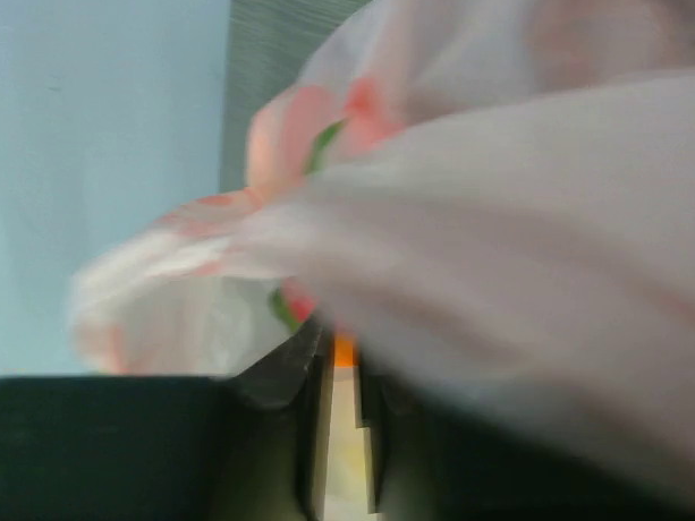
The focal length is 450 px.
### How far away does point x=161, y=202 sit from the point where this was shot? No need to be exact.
0.64 m from the camera.

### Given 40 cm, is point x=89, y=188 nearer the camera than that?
no

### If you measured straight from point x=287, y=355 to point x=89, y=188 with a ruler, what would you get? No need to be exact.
~0.59 m

